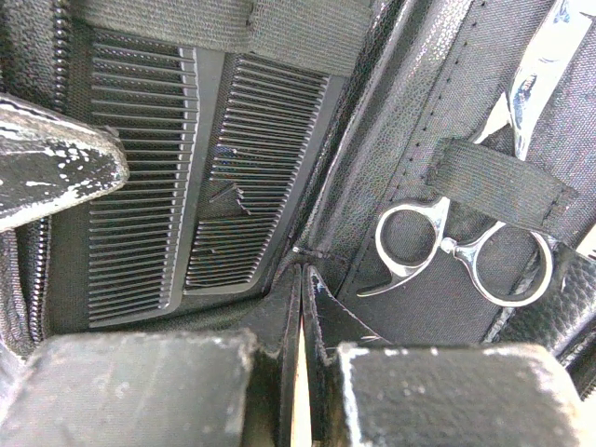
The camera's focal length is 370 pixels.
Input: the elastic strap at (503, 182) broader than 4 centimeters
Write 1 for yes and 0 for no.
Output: 0
